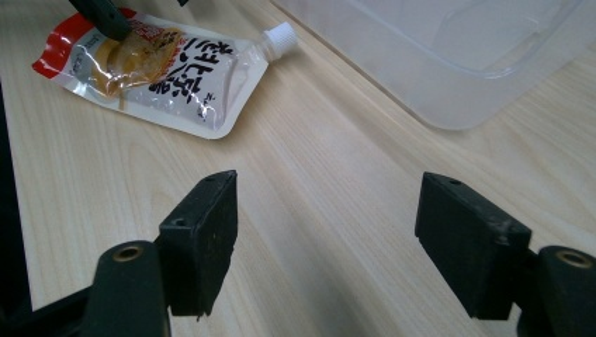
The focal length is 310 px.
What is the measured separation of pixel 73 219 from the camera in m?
0.166

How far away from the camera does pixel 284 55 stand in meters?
0.224

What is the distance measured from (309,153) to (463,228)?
4.26 inches

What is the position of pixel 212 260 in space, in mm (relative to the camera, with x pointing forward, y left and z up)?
(75, 21, -23)

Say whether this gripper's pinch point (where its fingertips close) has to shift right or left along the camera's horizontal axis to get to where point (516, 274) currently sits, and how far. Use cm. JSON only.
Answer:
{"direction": "right", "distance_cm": 4.0}

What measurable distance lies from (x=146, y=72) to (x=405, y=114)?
171 mm

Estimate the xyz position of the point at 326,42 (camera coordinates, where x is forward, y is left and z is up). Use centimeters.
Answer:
(22.7, -2.2, 9.3)

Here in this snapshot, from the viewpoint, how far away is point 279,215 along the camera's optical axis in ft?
0.517

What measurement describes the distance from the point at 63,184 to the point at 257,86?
132mm

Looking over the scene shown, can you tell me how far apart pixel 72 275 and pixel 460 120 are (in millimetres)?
212

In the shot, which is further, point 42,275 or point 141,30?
point 141,30

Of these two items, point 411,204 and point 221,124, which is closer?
point 411,204

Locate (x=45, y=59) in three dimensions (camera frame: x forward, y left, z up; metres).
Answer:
(0.209, 0.174, 0.075)

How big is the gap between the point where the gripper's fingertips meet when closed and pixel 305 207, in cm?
4.9

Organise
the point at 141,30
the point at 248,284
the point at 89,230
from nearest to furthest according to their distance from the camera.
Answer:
the point at 248,284 < the point at 89,230 < the point at 141,30

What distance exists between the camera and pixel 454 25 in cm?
14.4

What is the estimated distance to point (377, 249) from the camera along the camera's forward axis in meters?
0.145

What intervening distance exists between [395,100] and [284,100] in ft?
0.232

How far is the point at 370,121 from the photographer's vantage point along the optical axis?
0.185 m

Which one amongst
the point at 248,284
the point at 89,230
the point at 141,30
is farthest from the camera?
the point at 141,30

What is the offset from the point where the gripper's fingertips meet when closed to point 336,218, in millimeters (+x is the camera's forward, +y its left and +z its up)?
(42, -11, -19)

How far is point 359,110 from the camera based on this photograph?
0.191m

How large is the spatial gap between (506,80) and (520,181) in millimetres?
58

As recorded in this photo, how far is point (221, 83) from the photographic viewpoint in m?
0.189

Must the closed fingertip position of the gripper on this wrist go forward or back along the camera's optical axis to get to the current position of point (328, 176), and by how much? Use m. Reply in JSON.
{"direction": "forward", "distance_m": 0.055}

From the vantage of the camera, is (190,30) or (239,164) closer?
(239,164)

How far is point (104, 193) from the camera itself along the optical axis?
0.570 feet
